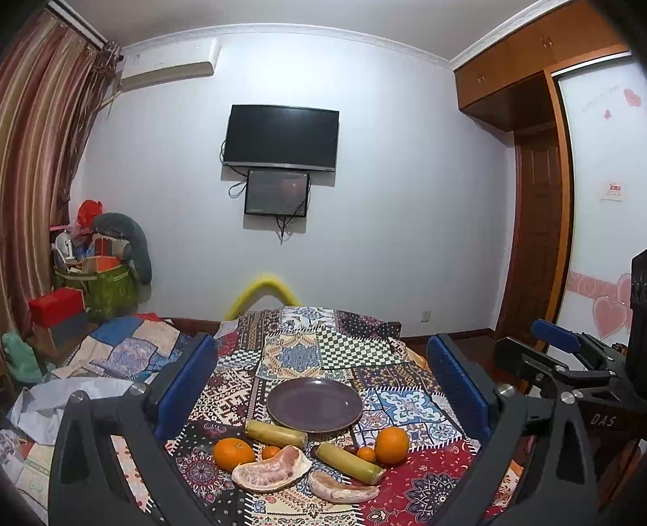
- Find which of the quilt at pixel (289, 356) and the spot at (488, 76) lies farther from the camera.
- The spot at (488, 76)
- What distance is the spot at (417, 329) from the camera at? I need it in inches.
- 77.0 inches
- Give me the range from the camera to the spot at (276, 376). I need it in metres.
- 0.590 metres
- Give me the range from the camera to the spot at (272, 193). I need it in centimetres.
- 151.8 centimetres
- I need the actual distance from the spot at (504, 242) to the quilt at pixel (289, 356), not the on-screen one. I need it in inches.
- 88.4 inches
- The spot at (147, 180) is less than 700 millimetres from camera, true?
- No
